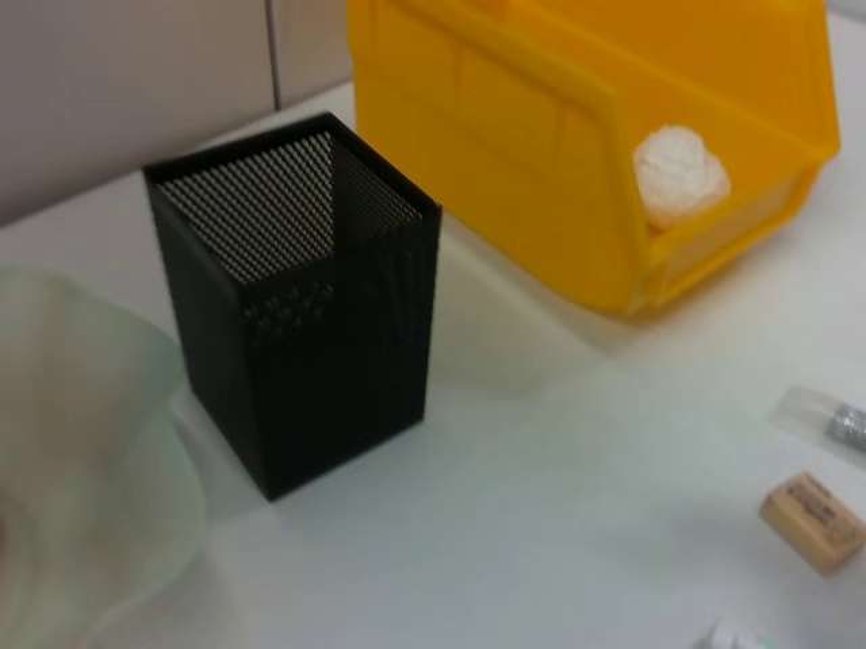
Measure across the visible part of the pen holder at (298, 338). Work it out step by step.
True span: about 12.3 cm
Opposite edges: (266, 133), (362, 452)
Span in the image = sqrt((362 - 266)^2 + (452 - 133)^2) = 333 px
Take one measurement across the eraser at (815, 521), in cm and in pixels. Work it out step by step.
True span: about 2.3 cm
Opposite edges: (792, 546), (837, 499)
Span in the image = sqrt((837 - 792)^2 + (546 - 499)^2) = 65 px
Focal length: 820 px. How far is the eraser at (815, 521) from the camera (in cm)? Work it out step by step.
Distance from the camera = focal length * true span / span in the image = 820 * 2.3 / 65 = 29.0 cm
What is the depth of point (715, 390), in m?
0.354
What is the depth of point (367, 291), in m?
0.260
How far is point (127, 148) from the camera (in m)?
0.442
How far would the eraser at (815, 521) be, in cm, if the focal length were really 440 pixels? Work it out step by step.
Distance from the camera = focal length * true span / span in the image = 440 * 2.3 / 65 = 15.6 cm
